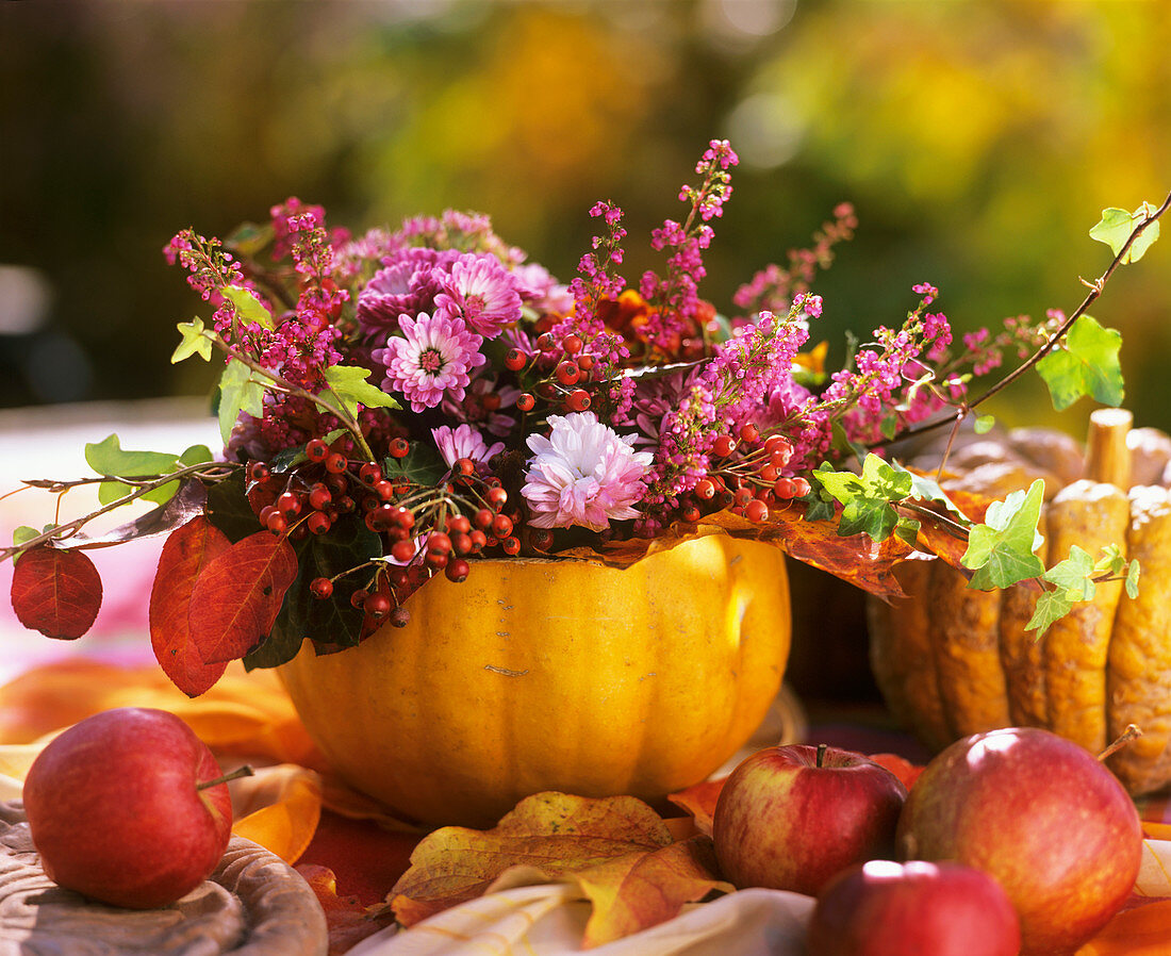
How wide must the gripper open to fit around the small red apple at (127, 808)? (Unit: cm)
6.9 cm

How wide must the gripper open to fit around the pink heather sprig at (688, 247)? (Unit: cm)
2.0 cm

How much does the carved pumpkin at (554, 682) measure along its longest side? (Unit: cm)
18.9 cm

